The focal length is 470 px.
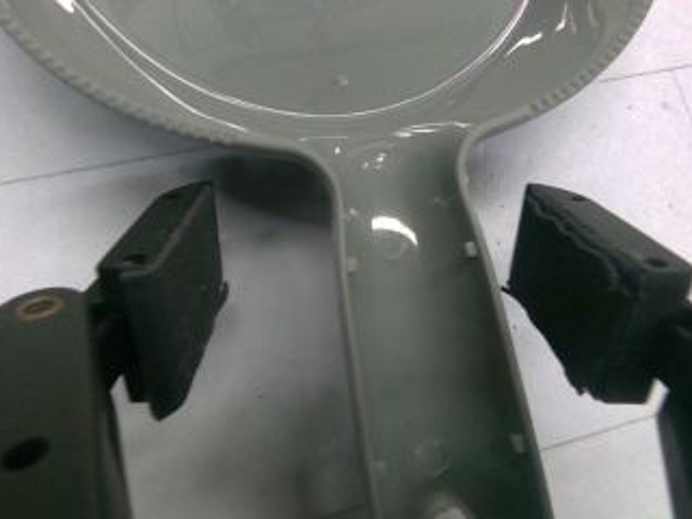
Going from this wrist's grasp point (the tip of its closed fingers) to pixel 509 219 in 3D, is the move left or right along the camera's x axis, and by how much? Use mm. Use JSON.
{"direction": "right", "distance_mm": 39}

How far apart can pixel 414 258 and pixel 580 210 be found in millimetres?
30

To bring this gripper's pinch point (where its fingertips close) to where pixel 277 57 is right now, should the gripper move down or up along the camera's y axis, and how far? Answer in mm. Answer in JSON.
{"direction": "up", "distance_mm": 44}

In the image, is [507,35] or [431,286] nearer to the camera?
[431,286]

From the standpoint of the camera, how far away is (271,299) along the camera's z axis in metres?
0.113

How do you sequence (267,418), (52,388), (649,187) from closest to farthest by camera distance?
(52,388)
(267,418)
(649,187)

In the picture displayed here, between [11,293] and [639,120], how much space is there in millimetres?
169

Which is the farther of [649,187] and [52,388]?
[649,187]

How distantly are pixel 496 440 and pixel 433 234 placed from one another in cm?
3.7

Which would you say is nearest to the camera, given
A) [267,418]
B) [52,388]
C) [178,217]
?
[52,388]

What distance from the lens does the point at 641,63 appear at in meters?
0.138

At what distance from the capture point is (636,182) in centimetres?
13.0

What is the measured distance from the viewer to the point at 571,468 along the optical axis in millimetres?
112

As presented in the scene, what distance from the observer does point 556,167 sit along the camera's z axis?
0.128 m

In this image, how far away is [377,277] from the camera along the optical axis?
8.8cm

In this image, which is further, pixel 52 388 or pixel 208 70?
pixel 208 70

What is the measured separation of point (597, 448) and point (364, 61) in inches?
4.36

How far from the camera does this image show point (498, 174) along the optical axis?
0.126 m

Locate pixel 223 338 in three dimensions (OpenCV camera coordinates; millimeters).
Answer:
(-29, 18, 109)

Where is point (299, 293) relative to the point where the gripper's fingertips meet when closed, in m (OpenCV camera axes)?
(-0.015, 0.013, 0.006)

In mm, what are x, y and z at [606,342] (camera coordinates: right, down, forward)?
(38, 12, 68)

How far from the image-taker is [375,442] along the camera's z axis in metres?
0.076

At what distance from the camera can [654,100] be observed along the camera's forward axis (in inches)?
5.36

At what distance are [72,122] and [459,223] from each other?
0.097 metres

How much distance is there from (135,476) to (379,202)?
7.9 cm

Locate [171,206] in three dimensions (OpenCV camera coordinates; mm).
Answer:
(-31, -9, 83)

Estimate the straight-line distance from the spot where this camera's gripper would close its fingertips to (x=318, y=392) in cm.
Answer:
3.7
